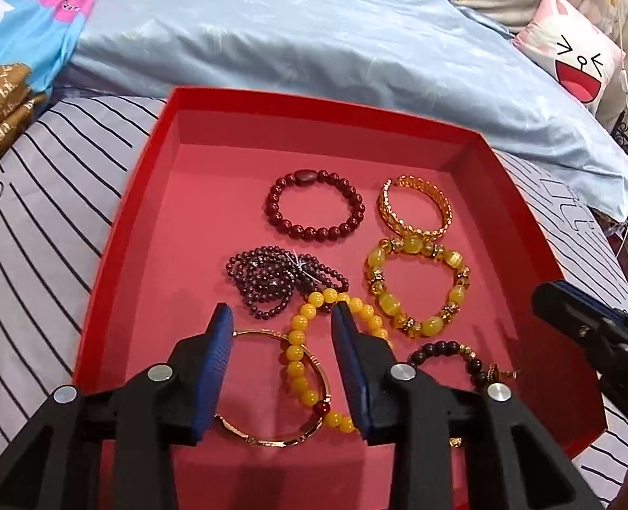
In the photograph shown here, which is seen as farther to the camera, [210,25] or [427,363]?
[210,25]

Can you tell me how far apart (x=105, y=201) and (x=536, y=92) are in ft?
2.318

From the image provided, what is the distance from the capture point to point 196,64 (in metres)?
0.295

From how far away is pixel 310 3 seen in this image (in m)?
0.411

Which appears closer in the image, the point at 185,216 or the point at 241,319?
the point at 241,319

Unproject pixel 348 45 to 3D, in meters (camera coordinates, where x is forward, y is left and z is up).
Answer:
(0.318, -0.045, 0.236)

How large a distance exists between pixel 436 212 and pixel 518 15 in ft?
3.874

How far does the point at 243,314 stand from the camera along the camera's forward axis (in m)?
0.160

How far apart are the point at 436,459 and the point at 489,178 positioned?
22.8 centimetres

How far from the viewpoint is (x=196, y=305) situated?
0.156 metres

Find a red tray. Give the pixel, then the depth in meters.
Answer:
(131, 219), 0.134 meters

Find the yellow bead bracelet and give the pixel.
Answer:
[299, 358]

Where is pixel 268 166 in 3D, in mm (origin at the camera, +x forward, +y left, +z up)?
(221, 32, 61)

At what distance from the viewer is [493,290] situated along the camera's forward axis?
205 millimetres

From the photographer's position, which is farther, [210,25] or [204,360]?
[210,25]

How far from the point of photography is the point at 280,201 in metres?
0.207

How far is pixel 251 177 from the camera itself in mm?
213

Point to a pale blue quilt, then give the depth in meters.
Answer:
[307,33], 0.318 meters

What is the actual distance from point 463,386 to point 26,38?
0.503m

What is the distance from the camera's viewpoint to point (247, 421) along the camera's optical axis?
131 mm
